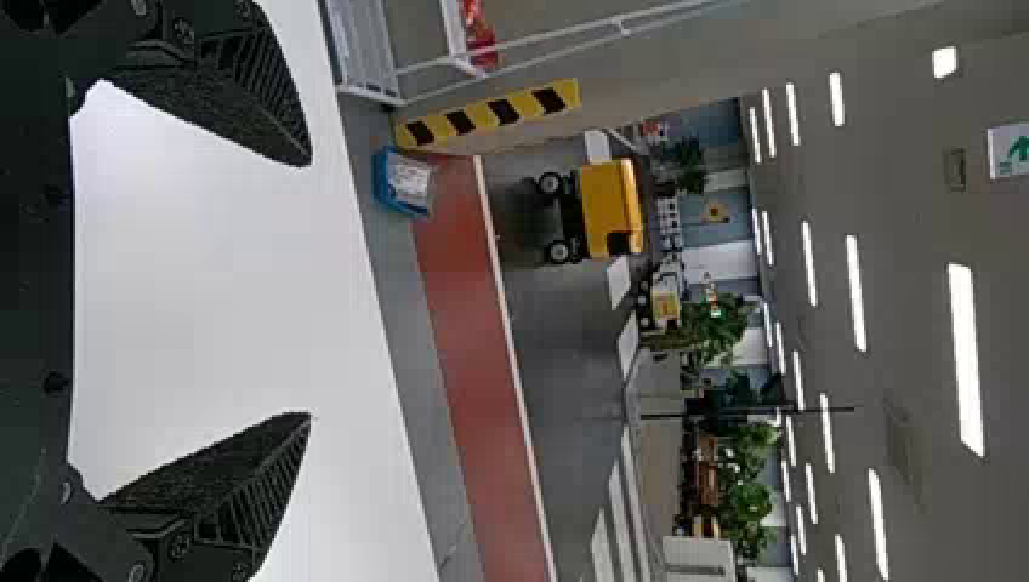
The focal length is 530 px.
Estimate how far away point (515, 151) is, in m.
3.849
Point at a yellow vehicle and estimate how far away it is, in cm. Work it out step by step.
Position in the image: (595, 195)
Endpoints: (585, 167), (597, 259)
Size in pixels = sqrt((597 - 585)**2 + (259 - 167)**2) = 93 px
True size ~ 70.7 cm
Depth = focal length * true size / size in pixels = 530 * 70.7 / 93 = 402.9 cm
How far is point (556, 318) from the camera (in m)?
4.271
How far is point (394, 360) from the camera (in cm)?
203.7
